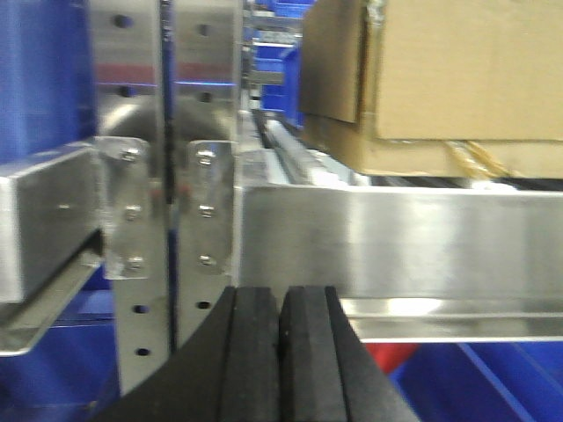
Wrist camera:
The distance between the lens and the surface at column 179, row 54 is 0.320 m.
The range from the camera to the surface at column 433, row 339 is 0.271 m.
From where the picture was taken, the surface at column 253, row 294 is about 0.104 m away.
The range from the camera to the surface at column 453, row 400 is 1.144 m.
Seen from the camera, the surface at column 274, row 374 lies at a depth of 0.079 m.
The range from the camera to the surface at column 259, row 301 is 0.100 m.
